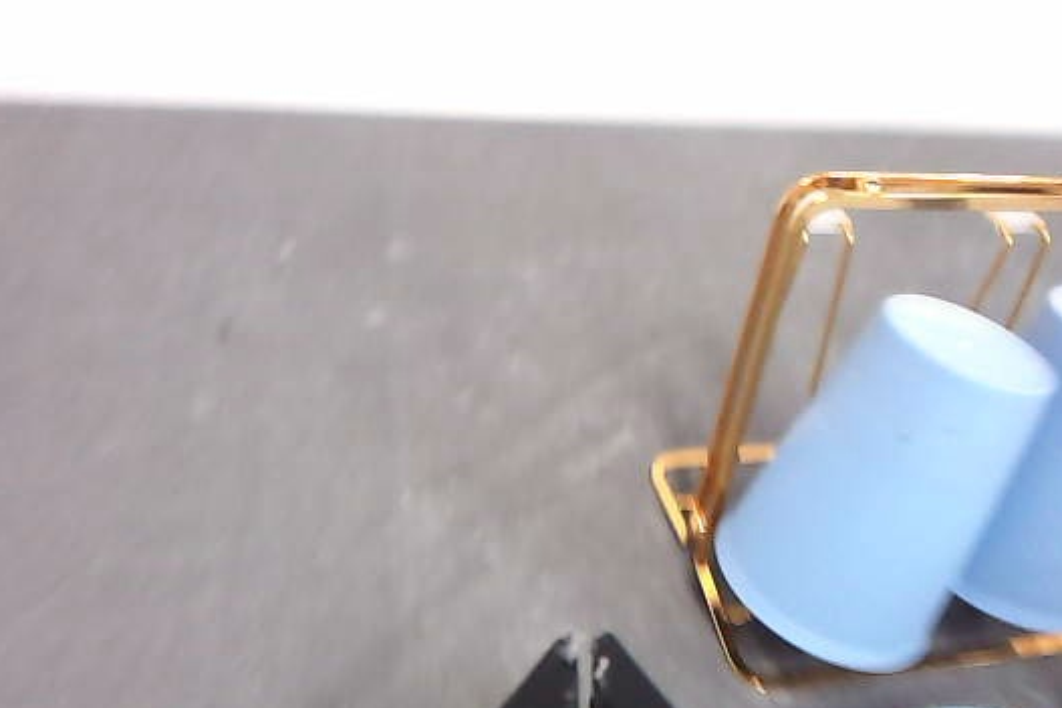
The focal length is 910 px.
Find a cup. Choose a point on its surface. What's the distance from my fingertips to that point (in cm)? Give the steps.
Where the fingertips would meet: at (592, 666), depth ≈ 12.3 cm
Cup: at (845, 545), depth ≈ 29.6 cm
Ahead = object depth − fingertip depth = 29.6 − 12.3 = 17.3 cm
Right of the fingertips ≈ 8.3 cm
Down from the fingertips ≈ 0.2 cm
Distance = √(ahead² + right² + down²) = √(17.3² + 8.3² + 0.2²) = 19.2 cm
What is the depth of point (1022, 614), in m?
0.337
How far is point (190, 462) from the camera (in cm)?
41.2
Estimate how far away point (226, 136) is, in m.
0.649
